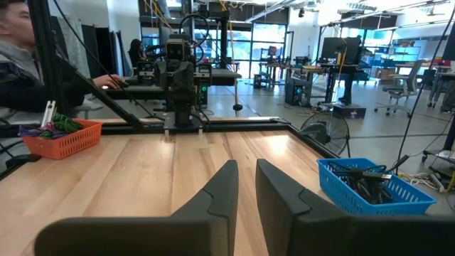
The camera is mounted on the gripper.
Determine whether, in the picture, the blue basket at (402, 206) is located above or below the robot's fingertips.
below
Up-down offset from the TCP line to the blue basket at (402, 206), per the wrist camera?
down by 16.1 cm
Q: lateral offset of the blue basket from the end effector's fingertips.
right by 23.9 cm
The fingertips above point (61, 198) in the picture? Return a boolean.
true
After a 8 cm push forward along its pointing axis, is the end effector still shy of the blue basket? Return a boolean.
true
